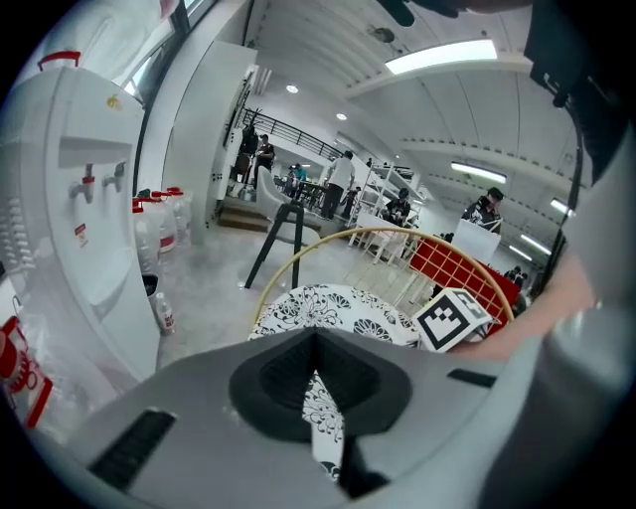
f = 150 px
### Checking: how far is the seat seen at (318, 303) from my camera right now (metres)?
That's 0.363 metres.

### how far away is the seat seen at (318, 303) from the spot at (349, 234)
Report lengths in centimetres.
approx 22.2 centimetres

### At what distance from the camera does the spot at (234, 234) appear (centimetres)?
Roughly 170.0 centimetres.

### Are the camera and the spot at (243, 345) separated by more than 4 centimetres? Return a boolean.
True

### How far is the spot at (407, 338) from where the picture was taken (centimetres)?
The camera is 30.5 centimetres from the spot at (407, 338).

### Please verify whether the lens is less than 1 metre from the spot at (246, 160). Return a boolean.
False

